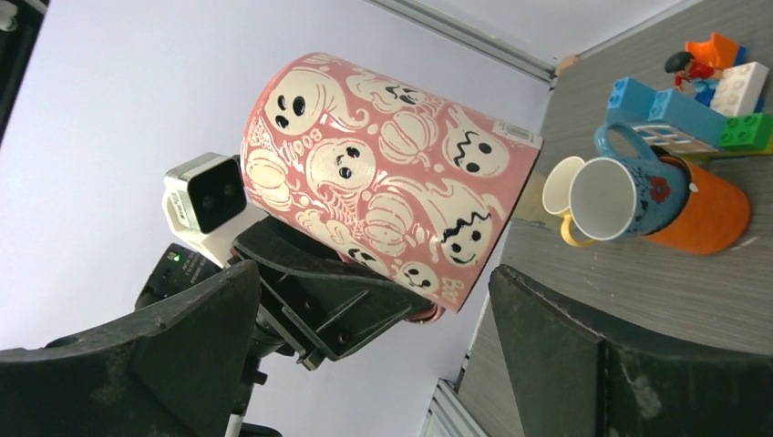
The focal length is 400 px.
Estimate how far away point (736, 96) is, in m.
0.407
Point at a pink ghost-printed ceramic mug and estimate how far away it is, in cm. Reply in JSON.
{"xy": [382, 167], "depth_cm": 14.9}
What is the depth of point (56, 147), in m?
0.699
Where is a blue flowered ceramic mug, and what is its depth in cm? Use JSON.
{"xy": [629, 191], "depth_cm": 37.8}
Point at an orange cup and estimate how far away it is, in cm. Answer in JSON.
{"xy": [709, 223], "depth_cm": 37.7}
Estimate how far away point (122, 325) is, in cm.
8.5
